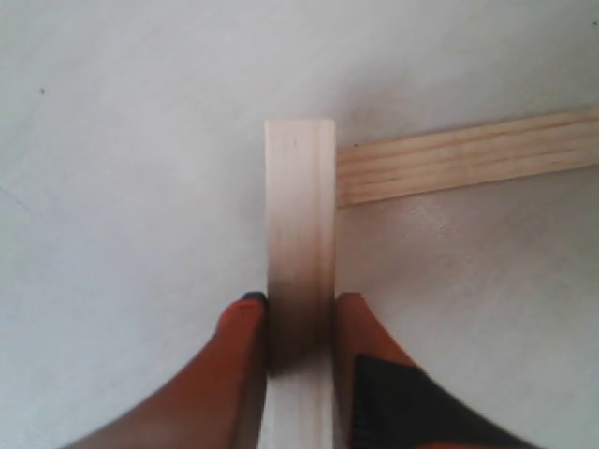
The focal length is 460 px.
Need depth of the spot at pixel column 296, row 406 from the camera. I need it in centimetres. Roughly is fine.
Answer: The camera is 11 centimetres from the spot at pixel column 296, row 406.
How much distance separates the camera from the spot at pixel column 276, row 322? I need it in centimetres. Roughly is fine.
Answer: It's 10 centimetres away.
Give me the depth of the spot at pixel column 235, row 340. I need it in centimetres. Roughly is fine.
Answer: 9 centimetres or so.
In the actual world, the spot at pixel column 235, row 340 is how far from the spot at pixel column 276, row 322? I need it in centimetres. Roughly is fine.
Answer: About 1 centimetre.
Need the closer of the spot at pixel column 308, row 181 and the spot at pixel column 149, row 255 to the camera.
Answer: Going with the spot at pixel column 308, row 181.
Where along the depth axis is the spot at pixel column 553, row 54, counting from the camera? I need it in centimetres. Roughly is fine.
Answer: It's roughly 15 centimetres from the lens.
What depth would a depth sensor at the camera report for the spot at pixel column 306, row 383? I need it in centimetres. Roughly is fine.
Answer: That's 11 centimetres.
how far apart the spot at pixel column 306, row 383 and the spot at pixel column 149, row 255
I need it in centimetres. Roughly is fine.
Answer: About 7 centimetres.
